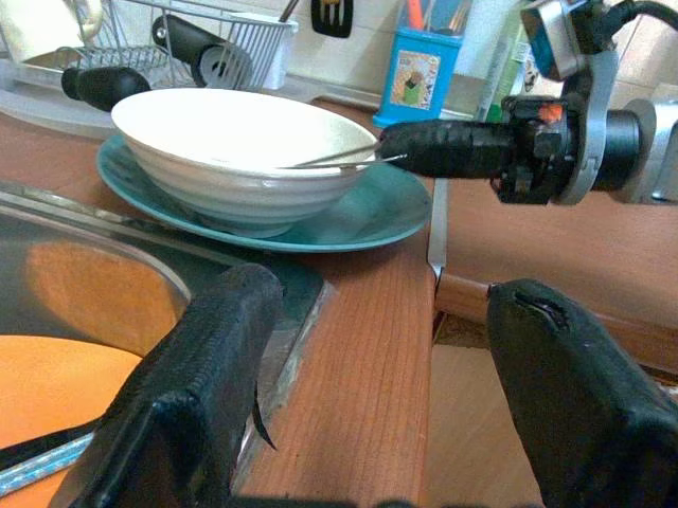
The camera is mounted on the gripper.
camera to the spot at pixel (148, 164) distance pls
A rough figure will do. Don't use digits.
Two hundred twenty-five millimetres

Need depth of the spot at pixel (216, 489) from the camera. A rough figure will do. Don't use digits.
Sixty-six millimetres

Distance, the spot at pixel (309, 315) to the spot at pixel (216, 489)? A rough figure will do. Don't use digits.
One hundred sixty-seven millimetres

